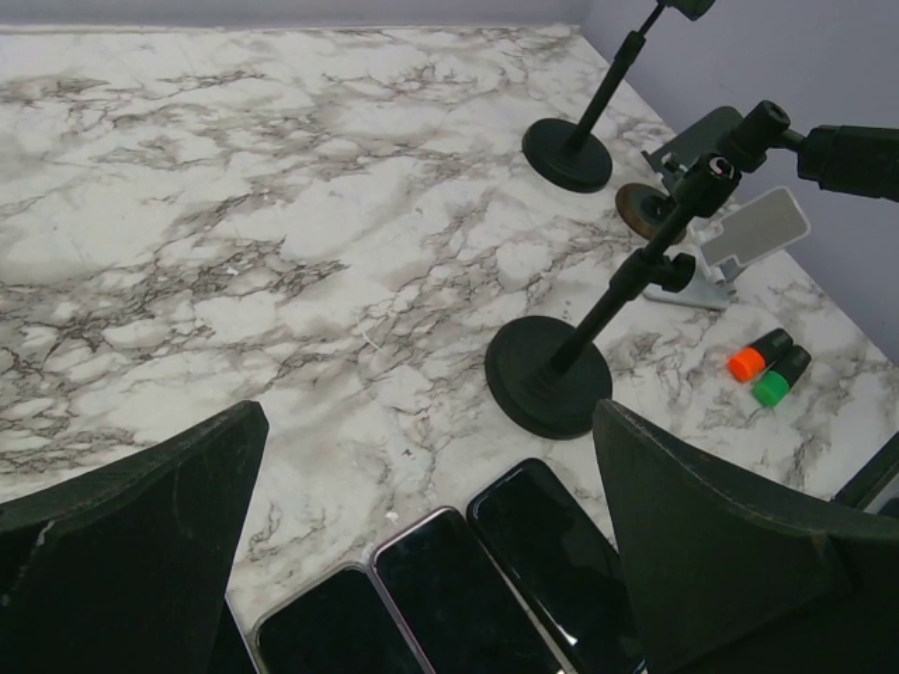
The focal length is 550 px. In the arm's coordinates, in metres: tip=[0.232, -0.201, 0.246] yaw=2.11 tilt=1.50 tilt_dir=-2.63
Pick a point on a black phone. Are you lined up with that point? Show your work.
Black phone: pixel (469, 625)
Going straight down, the gripper lands at: (326, 586)
Error right in the picture ~ 0.089 m
Error up in the picture ~ -0.016 m
Picture right, in the arm's axes = (cos(yaw), sin(yaw)) = (cos(2.11), sin(2.11)) = (-0.513, 0.858)
Picture up, in the arm's axes = (-sin(yaw), cos(yaw)) = (-0.858, -0.513)
Move = error right * picture right + error up * picture up = 0.089 * (-0.513, 0.858) + (-0.016) * (-0.858, -0.513) = (-0.032, 0.085) m
Goal = tip + move = (0.232, -0.201) + (-0.032, 0.085) = (0.200, -0.116) m
Distance to move = sqrt((-0.032)**2 + 0.085**2) = 0.091 m
Lined up (within 0.02 m)? 0.091 >= 0.02, so no
